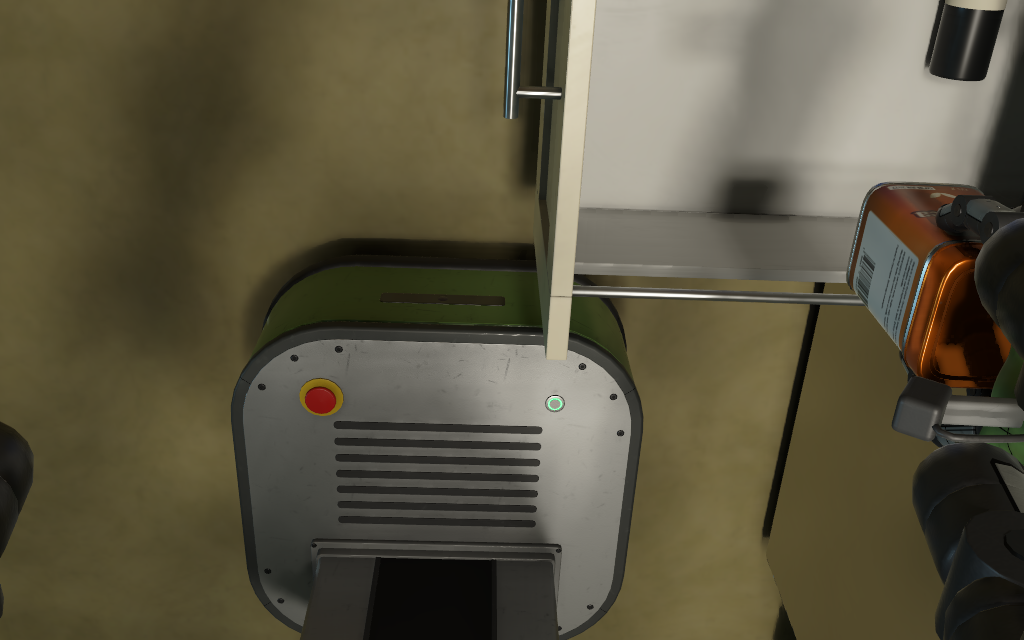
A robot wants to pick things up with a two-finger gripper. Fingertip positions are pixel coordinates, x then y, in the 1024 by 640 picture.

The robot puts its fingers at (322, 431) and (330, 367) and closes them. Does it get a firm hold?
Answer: Yes

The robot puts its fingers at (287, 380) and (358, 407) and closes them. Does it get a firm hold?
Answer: Yes

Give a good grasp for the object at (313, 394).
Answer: [[283, 396], [356, 399]]

